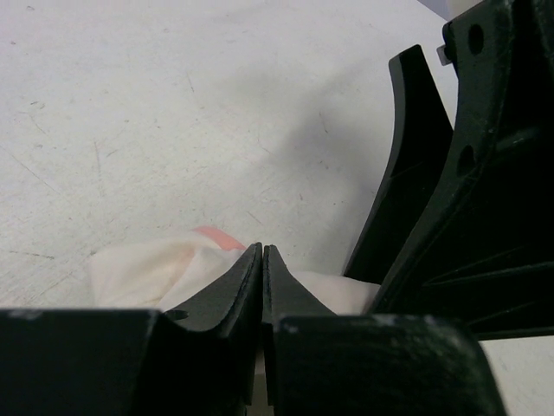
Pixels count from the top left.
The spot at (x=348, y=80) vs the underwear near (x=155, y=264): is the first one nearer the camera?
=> No
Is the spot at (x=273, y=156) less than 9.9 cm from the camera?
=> No
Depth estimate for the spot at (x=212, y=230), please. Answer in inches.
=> Roughly 6.9 in.
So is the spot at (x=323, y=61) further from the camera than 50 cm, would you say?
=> No
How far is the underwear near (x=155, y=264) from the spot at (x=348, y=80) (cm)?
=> They're about 24.2 cm apart.
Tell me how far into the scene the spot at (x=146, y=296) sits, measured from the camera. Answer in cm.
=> About 14.1 cm from the camera.
